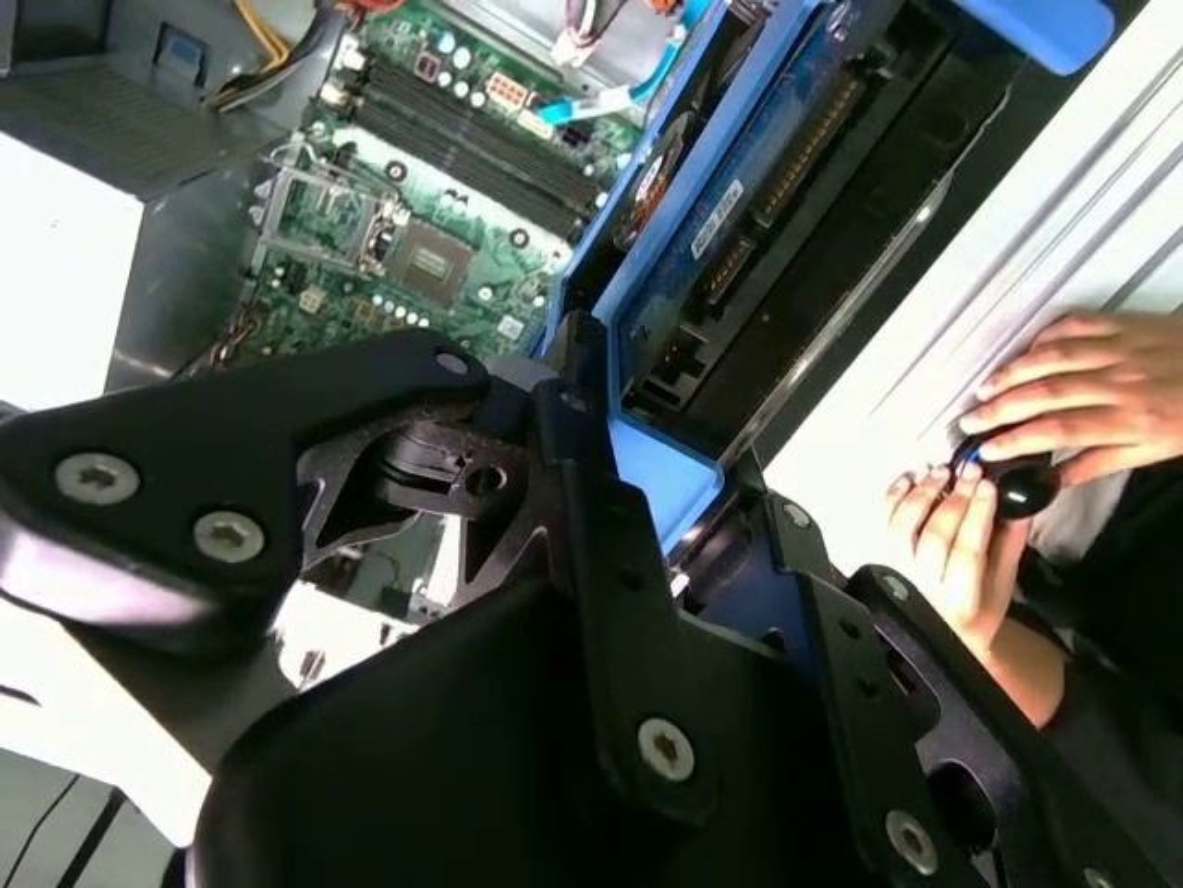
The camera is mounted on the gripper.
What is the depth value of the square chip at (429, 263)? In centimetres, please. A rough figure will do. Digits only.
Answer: 42
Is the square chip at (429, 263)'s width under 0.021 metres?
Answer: nope
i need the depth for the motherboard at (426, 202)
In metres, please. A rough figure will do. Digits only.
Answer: 0.40
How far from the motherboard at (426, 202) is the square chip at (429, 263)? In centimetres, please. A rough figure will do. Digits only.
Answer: 3
